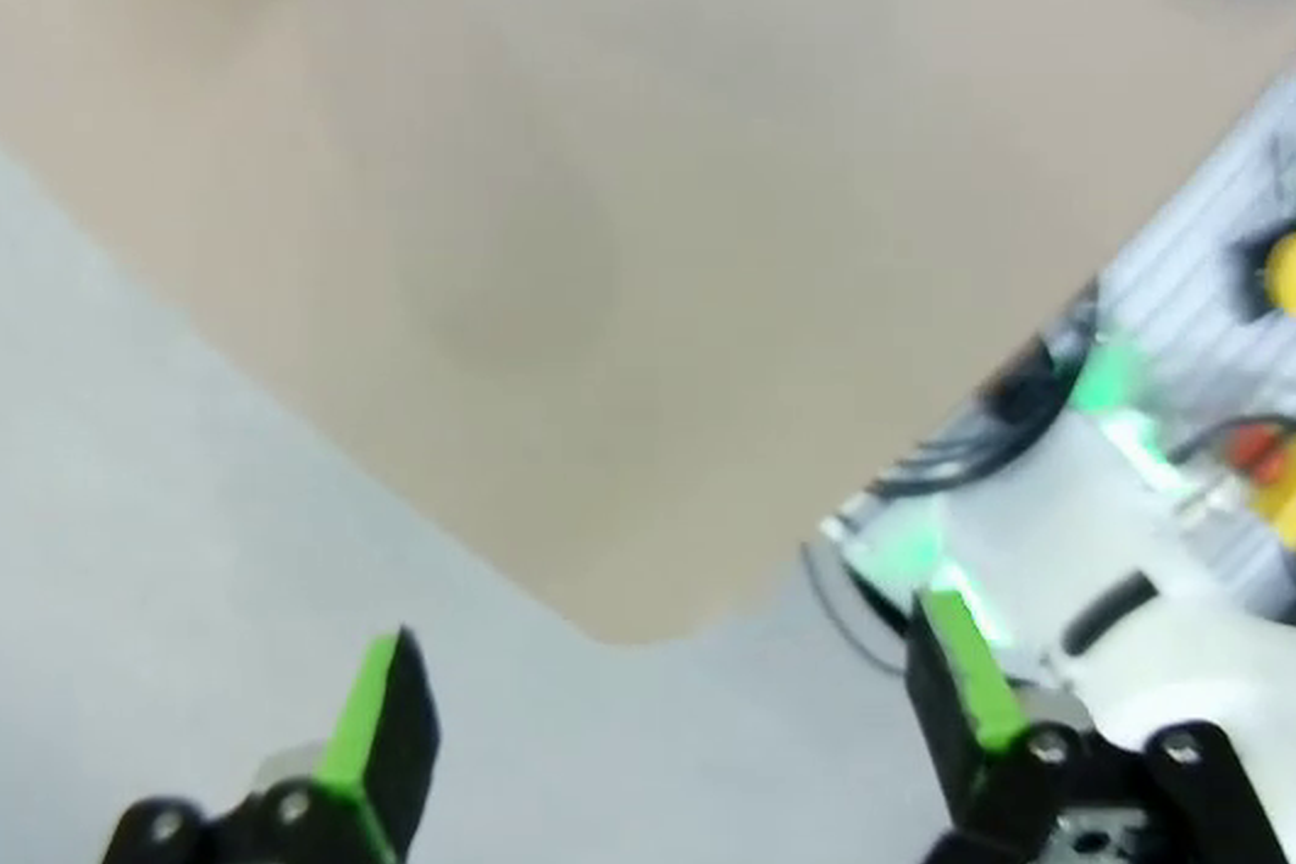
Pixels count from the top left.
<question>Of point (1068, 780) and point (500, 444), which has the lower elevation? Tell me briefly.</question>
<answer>It's point (500, 444).</answer>
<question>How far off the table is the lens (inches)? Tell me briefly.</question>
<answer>The camera is at 13.7 inches.</answer>
